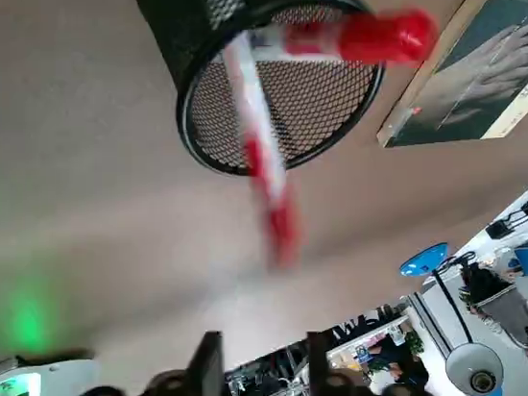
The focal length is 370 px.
Q1. Please report the left/right offset of the book at 513,37 from the gripper.
Options: right by 206 millimetres | left by 206 millimetres
A1. right by 206 millimetres

Q2. How far from the camera would you say the book at 513,37 is?
Options: 1436 millimetres | 324 millimetres | 154 millimetres | 682 millimetres
A2. 324 millimetres

